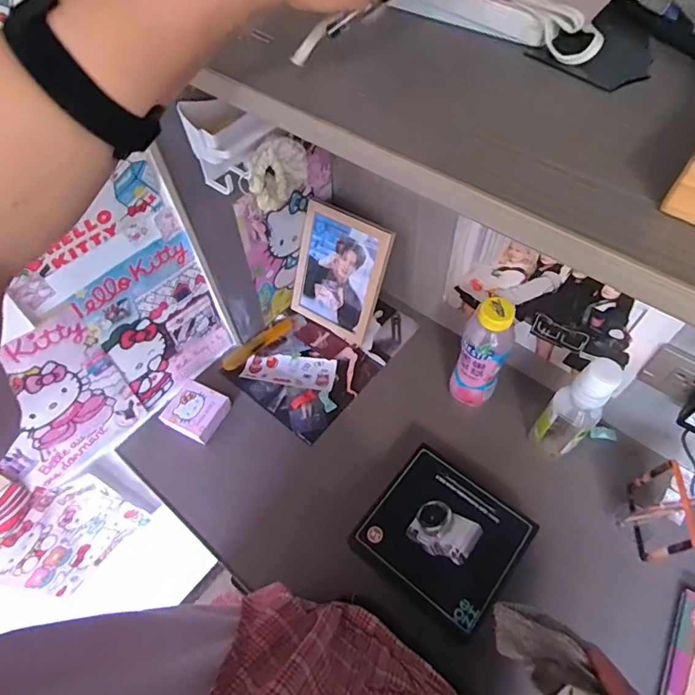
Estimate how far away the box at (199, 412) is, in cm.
73.0
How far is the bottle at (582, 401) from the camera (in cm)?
61.3
